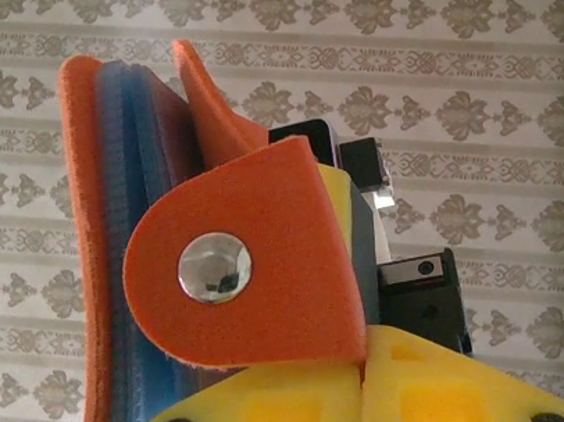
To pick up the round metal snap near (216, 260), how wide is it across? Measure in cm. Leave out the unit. 1.1
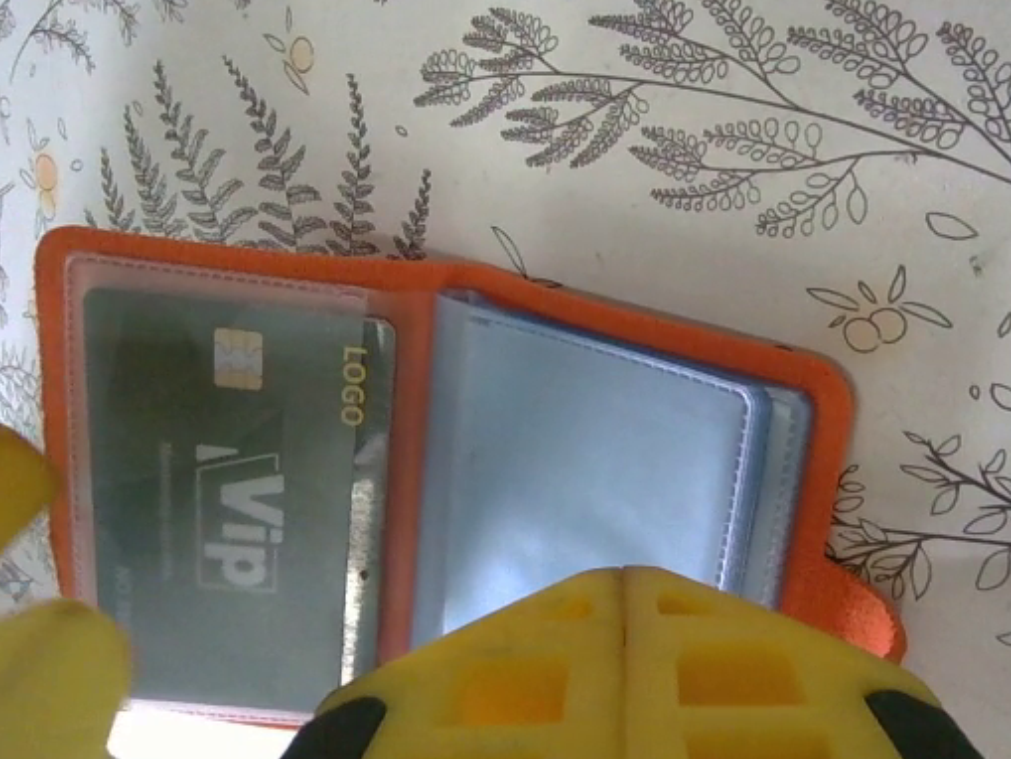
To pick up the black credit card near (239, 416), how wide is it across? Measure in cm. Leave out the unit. 5.4
